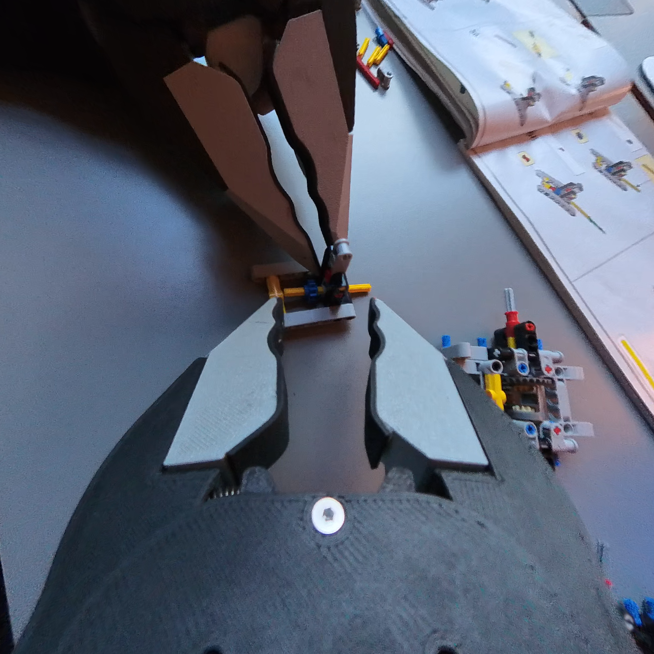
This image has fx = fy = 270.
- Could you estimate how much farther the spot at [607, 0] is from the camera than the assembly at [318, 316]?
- by 0.184 m
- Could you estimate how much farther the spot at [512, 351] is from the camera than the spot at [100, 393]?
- by 0.021 m
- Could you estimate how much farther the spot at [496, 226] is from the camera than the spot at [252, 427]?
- by 0.142 m
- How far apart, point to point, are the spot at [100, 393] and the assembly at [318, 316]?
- Straight line: 0.116 m.
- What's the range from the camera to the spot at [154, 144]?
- It's about 0.176 m away.
